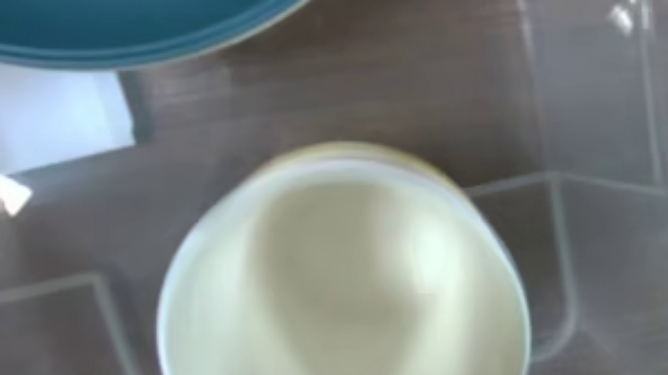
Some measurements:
**Question:** how far is the spot at pixel <499, 354> from the spot at pixel <499, 111> in real life
Tell me briefly.
**Answer:** 13.4 centimetres or so.

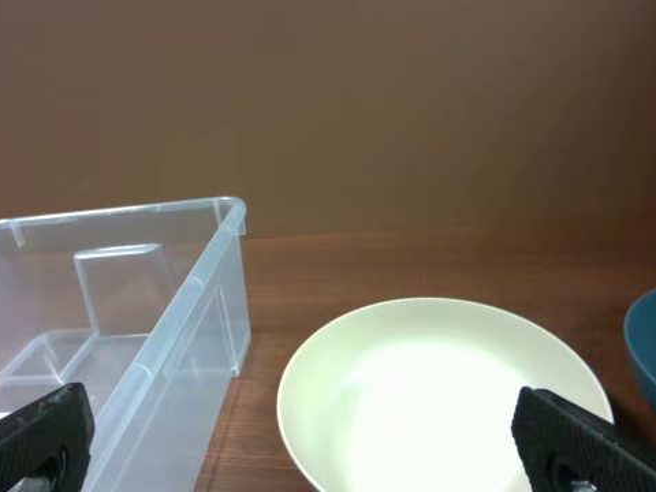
**Question:** how far is the spot at pixel <632, 156> from the spot at pixel <536, 462> in real life
Tell me briefly.
**Answer:** 59.0 centimetres or so.

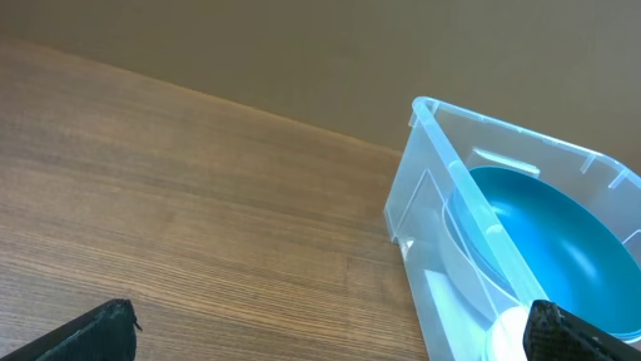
**Question:** how far is the spot at pixel <614, 339> from the spot at pixel <483, 228> in real life
Tell me briefly.
**Answer:** 18.3 centimetres or so.

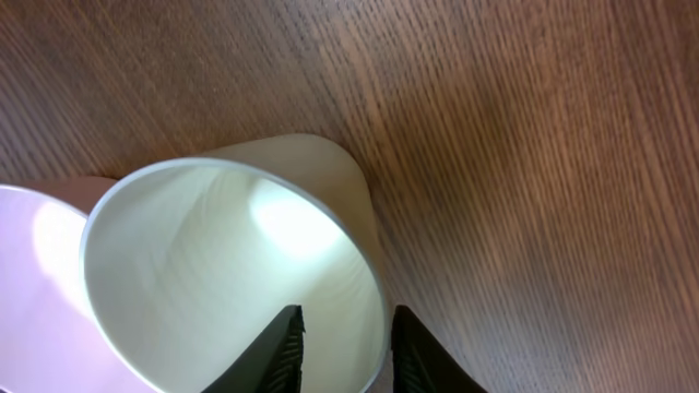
**Question:** how far is the spot at pixel <384, 66> from the spot at pixel <22, 225> in real life
Tell me briefly.
**Answer:** 20.2 centimetres or so.

